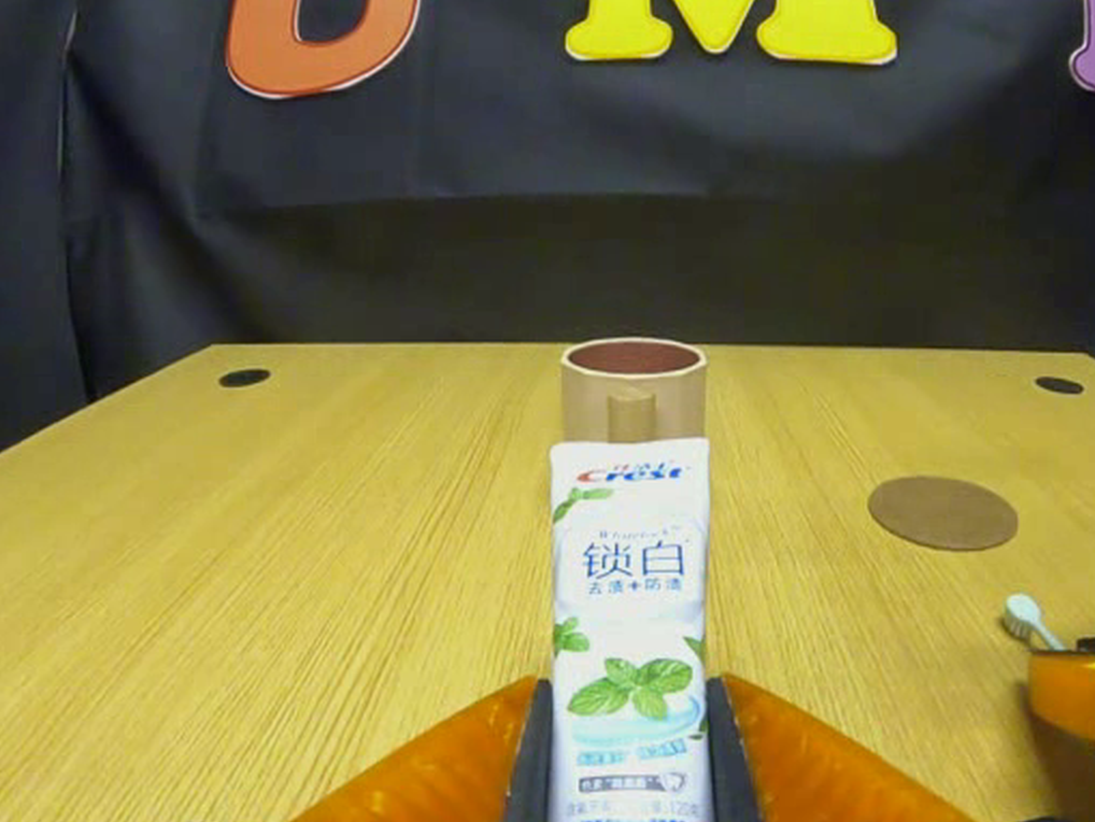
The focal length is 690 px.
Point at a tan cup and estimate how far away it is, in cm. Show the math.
Location: (635, 379)
Edges: (562, 389), (704, 389)
Size in the image = 704 - 562 = 142 px
Physical size ≈ 6.5 cm
Depth = focal length × physical size / size in the image = 690 × 6.5 / 142 = 31.6 cm
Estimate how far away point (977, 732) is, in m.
0.194
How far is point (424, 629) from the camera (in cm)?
25.2
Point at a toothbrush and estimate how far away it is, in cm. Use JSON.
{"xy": [1018, 616], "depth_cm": 24.4}
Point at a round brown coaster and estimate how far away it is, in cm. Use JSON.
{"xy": [932, 508], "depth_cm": 35.6}
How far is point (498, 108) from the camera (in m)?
0.611
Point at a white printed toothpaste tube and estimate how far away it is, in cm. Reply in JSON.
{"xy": [627, 820], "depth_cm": 10.0}
